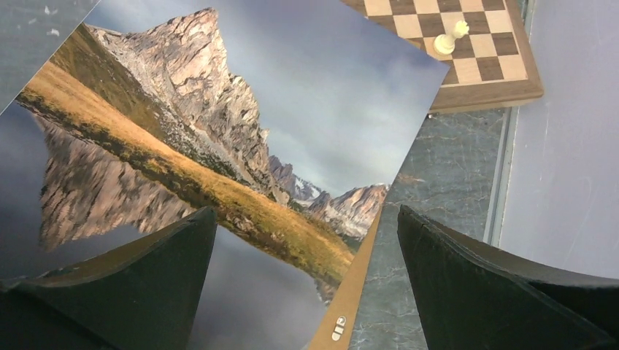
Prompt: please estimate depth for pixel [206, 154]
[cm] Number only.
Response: 29.4

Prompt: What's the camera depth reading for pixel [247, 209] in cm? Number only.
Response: 29.3

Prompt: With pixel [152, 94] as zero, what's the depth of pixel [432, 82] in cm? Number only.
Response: 5.3

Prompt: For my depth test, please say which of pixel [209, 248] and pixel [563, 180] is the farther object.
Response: pixel [563, 180]

